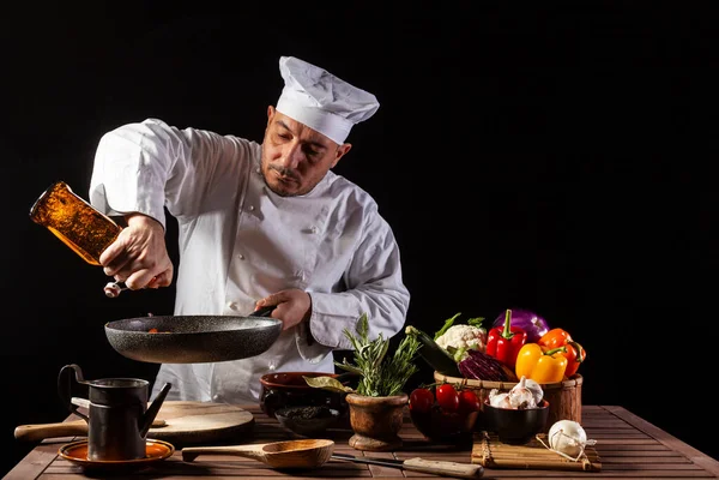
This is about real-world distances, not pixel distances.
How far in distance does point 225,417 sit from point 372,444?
40cm

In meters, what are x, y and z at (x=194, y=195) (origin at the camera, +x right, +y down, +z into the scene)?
(-0.60, -0.16, 3.21)

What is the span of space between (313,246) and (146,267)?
1081 mm

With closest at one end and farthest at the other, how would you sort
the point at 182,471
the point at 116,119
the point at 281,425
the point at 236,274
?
the point at 182,471, the point at 281,425, the point at 236,274, the point at 116,119

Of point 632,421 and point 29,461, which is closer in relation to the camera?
point 29,461

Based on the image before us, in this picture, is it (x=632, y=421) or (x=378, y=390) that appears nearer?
(x=378, y=390)

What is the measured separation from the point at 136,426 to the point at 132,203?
758mm

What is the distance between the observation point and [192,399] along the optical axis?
323 cm

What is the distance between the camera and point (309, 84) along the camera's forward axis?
10.2 feet

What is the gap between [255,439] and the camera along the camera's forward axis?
2.25 m

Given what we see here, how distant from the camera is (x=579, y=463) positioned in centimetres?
204

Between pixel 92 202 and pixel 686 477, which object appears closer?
pixel 686 477

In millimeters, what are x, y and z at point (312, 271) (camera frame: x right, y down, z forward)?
(-177, 119, 3291)

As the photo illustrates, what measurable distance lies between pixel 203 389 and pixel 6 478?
137 cm

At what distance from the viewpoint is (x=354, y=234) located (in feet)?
11.1

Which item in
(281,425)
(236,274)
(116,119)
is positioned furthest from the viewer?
(116,119)

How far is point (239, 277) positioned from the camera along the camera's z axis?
3.19 metres

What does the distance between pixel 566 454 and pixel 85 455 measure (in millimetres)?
1119

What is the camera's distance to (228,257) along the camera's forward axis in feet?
10.6

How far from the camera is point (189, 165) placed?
312 centimetres

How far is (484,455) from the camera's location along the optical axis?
2.05m

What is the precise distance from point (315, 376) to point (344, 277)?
3.36 ft

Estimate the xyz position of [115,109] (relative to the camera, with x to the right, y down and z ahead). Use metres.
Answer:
(-1.05, -0.56, 3.79)
